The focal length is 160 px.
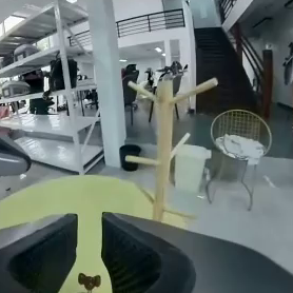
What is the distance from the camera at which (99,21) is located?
136.7cm

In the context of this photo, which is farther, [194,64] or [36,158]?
[194,64]

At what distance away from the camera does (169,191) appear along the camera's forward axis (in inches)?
66.42

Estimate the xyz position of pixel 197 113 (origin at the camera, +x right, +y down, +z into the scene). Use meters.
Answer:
(1.088, -0.676, 3.434)

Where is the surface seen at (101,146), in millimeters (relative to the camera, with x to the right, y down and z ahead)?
(-619, 12, 2181)

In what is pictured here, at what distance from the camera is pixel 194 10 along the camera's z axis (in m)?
5.93

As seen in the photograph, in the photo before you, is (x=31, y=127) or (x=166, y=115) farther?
(x=31, y=127)

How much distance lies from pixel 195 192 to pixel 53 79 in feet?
5.83

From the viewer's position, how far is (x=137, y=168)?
6.747 feet

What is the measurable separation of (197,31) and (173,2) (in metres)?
2.16

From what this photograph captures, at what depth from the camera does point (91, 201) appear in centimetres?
51.8

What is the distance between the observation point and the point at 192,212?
1449 millimetres

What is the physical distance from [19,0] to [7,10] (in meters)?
0.42

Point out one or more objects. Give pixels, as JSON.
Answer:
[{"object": "wire chair", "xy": [242, 142]}]

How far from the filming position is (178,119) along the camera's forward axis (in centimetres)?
301.9

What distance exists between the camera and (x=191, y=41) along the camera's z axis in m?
2.91

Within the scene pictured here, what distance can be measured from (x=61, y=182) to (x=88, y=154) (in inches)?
58.06

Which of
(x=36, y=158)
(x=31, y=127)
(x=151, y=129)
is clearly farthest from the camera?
(x=151, y=129)
